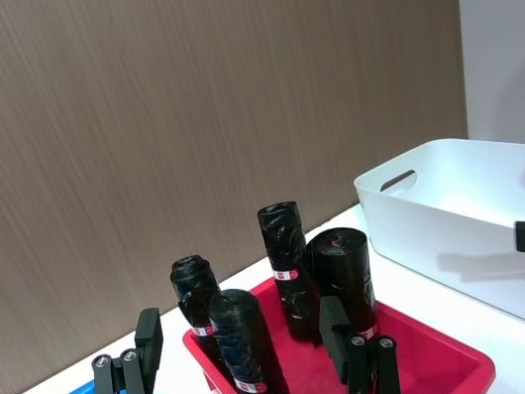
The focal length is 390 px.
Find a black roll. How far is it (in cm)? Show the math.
Location: (246, 345)
Edges: (221, 354), (269, 338)
Size in the image = sqrt((269 - 221)**2 + (354 - 338)**2) = 51 px
Physical size ~ 4.0 cm
Distance from the camera = focal length * physical size / size in the image = 390 * 4.0 / 51 = 30.6 cm
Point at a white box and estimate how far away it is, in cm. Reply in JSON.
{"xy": [444, 219], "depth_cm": 43.2}
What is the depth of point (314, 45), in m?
0.639
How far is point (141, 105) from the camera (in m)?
0.533
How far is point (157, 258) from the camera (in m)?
0.584
